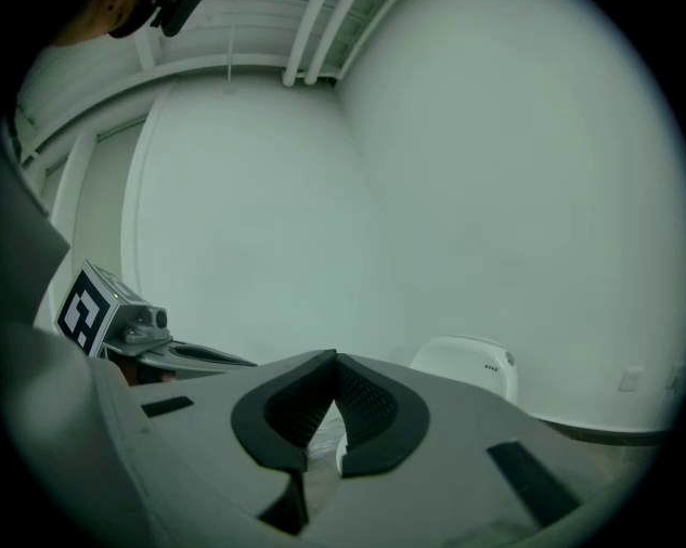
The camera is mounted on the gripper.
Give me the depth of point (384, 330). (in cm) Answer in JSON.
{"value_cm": 96.2}
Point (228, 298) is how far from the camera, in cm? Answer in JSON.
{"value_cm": 62.2}
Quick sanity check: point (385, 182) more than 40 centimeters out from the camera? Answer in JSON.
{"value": true}
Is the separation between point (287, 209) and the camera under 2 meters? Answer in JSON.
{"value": true}
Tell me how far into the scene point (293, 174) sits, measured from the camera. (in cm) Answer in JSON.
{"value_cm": 78.9}
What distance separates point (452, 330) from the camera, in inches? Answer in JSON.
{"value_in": 28.2}
